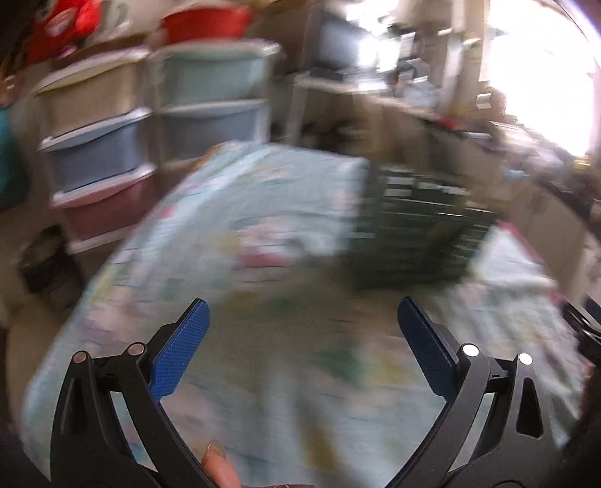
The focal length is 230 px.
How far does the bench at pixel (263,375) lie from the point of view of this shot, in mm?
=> Approx. 144 mm.
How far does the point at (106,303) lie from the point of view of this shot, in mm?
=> Approx. 159 mm.
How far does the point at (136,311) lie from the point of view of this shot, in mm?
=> Approx. 165 mm.
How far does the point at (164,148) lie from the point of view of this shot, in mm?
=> Approx. 533 mm.
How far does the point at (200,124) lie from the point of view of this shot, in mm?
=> Approx. 518 mm.
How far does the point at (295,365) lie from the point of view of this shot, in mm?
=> Approx. 154 mm.
